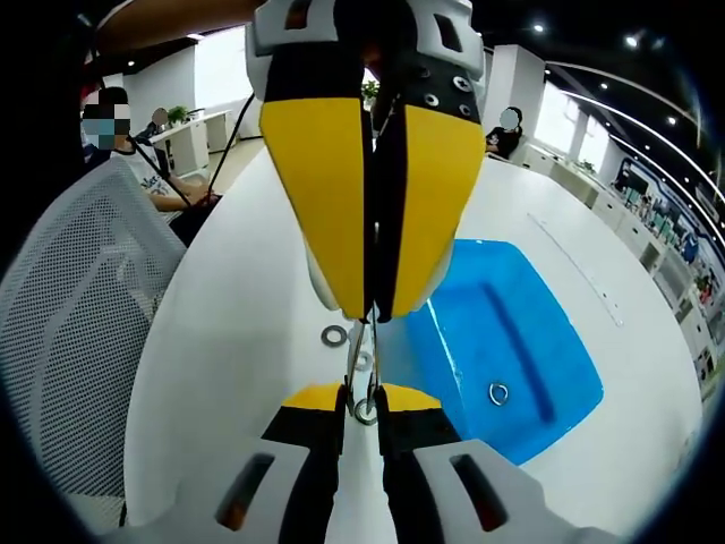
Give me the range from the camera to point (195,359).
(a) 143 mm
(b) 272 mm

a

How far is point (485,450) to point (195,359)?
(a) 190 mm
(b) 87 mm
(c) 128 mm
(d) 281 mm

a

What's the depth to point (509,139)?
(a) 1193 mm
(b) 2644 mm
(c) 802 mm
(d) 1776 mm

d

